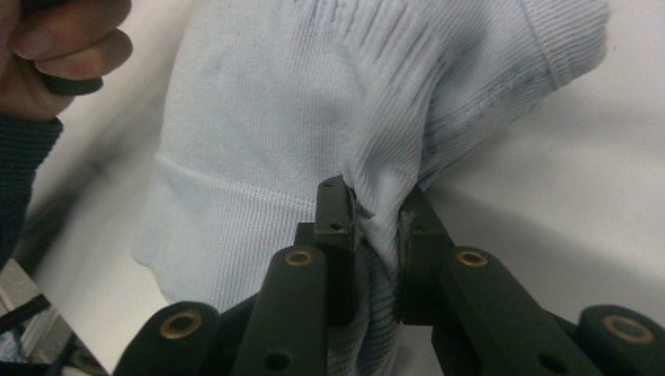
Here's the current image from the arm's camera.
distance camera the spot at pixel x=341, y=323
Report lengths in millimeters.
Roughly 81 millimeters from the viewpoint.
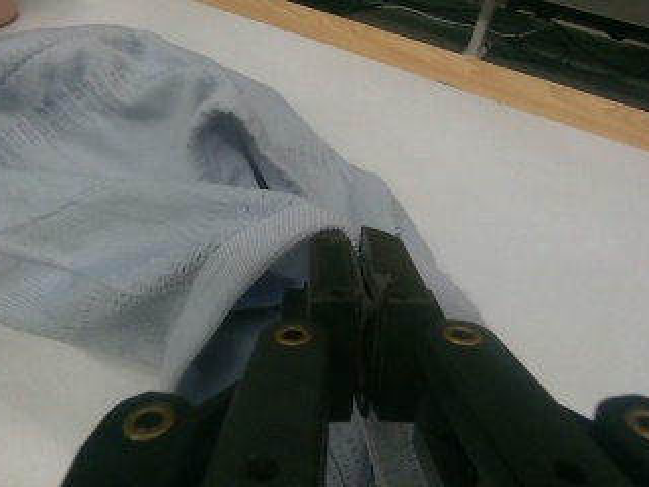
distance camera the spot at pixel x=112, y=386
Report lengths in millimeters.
Roughly 191 millimeters from the viewpoint.
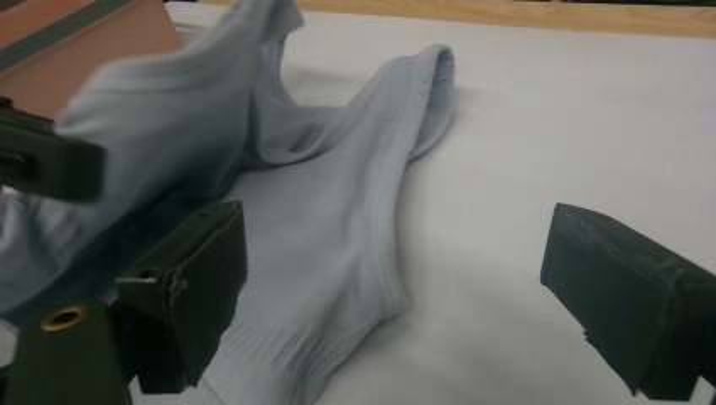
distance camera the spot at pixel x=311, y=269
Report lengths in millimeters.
Roughly 199 millimeters from the viewpoint.
